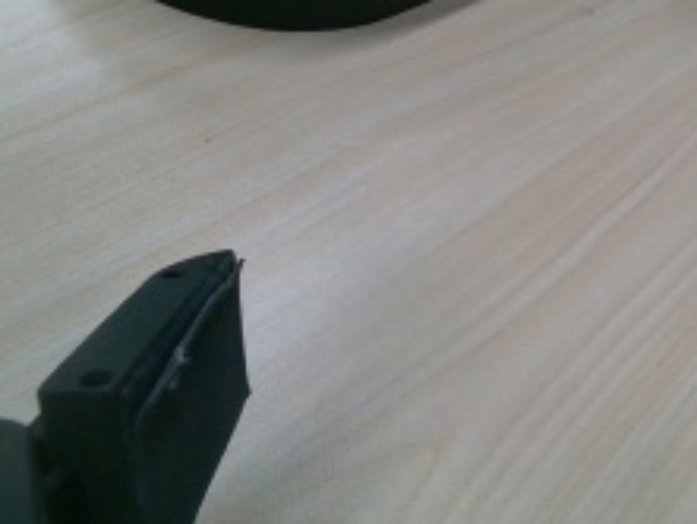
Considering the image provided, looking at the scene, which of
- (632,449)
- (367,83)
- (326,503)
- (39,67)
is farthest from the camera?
(367,83)

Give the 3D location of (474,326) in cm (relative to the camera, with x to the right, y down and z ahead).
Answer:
(3.2, 1.6, 17.0)

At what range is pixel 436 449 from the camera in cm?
15.2

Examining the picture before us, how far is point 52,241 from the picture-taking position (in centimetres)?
15.8

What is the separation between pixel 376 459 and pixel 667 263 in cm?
10.9

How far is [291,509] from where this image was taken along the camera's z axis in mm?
139

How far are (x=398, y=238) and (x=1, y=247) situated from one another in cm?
9.2

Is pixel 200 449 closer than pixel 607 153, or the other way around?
pixel 200 449

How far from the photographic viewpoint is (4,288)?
0.493 ft

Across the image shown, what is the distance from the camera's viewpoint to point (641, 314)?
0.184 metres

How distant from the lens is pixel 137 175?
0.563 feet

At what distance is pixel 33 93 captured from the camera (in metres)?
0.177

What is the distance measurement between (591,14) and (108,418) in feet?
0.804

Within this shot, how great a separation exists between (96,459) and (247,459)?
7.8 cm

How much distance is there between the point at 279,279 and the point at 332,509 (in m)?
0.054

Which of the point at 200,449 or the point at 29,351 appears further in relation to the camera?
the point at 29,351

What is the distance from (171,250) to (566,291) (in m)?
0.102

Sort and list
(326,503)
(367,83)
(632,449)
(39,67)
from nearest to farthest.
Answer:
(326,503) → (632,449) → (39,67) → (367,83)

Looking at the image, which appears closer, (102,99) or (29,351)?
(29,351)

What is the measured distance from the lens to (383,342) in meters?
0.162

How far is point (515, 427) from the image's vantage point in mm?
158

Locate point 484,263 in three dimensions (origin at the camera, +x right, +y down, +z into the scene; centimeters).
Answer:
(3.7, 0.0, 18.1)

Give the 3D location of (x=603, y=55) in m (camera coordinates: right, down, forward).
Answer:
(0.094, -0.076, 0.241)
